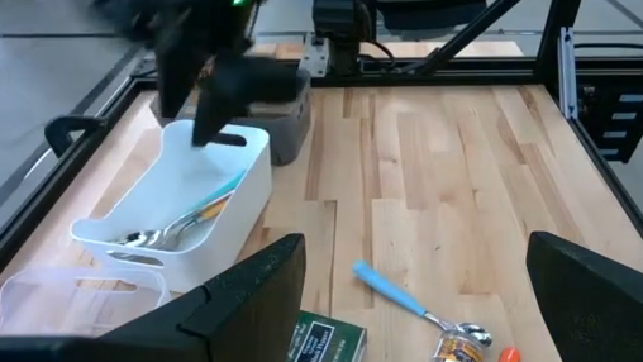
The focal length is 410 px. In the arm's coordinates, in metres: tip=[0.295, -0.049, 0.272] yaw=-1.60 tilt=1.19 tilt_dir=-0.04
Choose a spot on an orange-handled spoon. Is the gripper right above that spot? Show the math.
Orange-handled spoon: at (510, 356)
Going straight down, the gripper lands: below the image
Error right in the image ≈ 0.109 m
Error up in the image ≈ 0.099 m
Image right, in the arm's axes = (cos(yaw), sin(yaw)) = (cos(-1.60), sin(-1.60)) = (-0.029, -1.000)
Image up, in the arm's axes = (-sin(yaw), cos(yaw)) = (1.000, -0.029)
Move = error right * image right + error up * image up = 0.109 * (-0.029, -1.000) + 0.099 * (1.000, -0.029) = (0.096, -0.112) m
New position = tip + move = (0.295, -0.049) + (0.096, -0.112) = (0.391, -0.161) m
Distance to move = sqrt(0.096^2 + (-0.112)^2) = 0.148 m
Lined up (within 0.02 m)? 0.148 >= 0.02, so no
